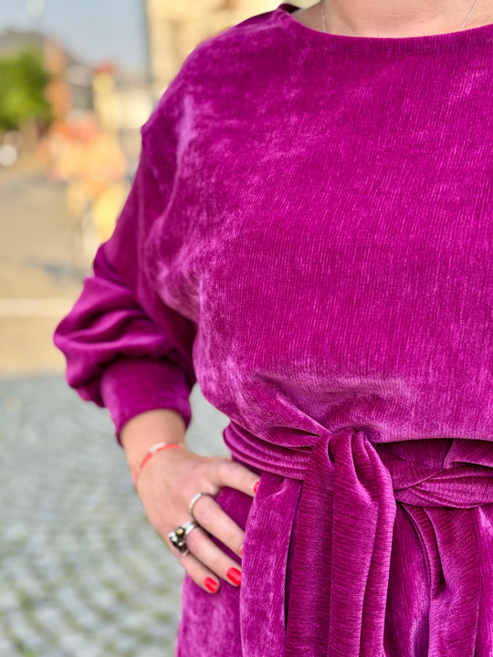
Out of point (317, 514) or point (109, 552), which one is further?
point (109, 552)

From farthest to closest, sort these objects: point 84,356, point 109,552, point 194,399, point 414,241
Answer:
point 194,399 → point 109,552 → point 84,356 → point 414,241

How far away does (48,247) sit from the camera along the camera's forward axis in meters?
8.65

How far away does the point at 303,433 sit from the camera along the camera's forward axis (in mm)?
772

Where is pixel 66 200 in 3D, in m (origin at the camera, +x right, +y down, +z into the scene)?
(-2.31, -1.64, 9.64)

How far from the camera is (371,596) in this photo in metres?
0.70

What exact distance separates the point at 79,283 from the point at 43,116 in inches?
308

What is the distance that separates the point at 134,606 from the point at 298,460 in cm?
211

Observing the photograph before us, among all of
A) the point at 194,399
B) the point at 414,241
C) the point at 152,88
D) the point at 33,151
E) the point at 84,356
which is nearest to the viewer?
the point at 414,241

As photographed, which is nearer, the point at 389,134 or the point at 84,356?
the point at 389,134

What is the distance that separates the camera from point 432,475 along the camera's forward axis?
0.72 m

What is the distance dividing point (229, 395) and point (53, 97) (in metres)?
10.8

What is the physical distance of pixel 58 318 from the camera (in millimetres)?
6227

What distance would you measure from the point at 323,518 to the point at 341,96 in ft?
1.41

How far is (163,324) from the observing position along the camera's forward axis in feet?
3.41

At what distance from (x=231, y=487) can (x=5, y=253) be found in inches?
319

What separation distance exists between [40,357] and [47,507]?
210 centimetres

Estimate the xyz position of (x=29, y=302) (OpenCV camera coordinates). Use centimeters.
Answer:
(-192, -23, 666)

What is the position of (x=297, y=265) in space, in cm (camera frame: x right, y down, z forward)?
(5, -6, 74)

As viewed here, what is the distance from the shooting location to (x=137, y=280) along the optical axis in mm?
1051

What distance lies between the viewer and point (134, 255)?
3.48ft

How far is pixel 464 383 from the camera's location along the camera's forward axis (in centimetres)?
67

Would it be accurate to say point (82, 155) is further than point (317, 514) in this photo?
Yes
